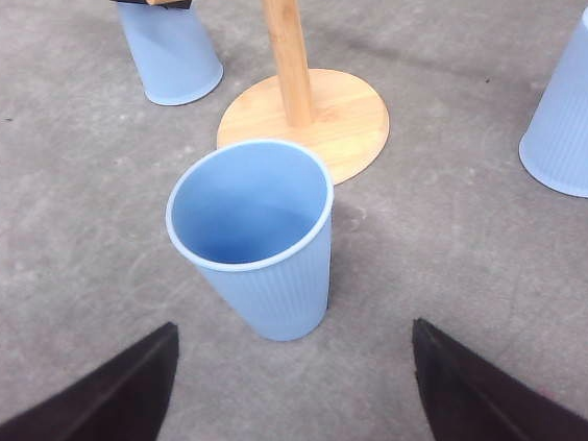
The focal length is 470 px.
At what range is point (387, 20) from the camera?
508 millimetres

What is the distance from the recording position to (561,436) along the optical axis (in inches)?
2.88

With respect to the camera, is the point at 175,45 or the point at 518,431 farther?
the point at 175,45

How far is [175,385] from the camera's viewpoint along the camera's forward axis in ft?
0.95

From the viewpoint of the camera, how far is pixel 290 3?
1.046ft

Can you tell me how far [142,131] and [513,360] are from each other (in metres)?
0.36

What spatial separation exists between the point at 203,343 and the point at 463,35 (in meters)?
0.38

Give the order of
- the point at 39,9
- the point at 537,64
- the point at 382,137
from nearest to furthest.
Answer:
the point at 382,137
the point at 537,64
the point at 39,9

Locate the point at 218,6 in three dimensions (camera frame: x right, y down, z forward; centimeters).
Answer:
(-9.3, -26.3, 58.6)

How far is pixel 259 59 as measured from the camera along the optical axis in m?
0.50

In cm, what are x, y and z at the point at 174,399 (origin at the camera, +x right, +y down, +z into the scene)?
(-7.2, 10.8, 28.4)

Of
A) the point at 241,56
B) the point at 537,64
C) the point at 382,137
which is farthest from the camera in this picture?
the point at 241,56

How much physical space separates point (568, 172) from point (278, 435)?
25.4cm

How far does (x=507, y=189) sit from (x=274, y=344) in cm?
20.1

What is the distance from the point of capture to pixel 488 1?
0.50m

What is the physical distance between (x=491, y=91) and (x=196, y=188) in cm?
29.1

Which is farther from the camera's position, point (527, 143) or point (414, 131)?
point (414, 131)

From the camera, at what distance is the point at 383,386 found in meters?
0.27

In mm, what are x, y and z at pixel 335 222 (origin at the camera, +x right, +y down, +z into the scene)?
(31, 2, 349)

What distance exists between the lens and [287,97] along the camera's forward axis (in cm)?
37.5

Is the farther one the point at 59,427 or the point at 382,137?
the point at 382,137

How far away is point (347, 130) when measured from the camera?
392 millimetres

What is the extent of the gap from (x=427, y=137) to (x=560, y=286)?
0.513 feet
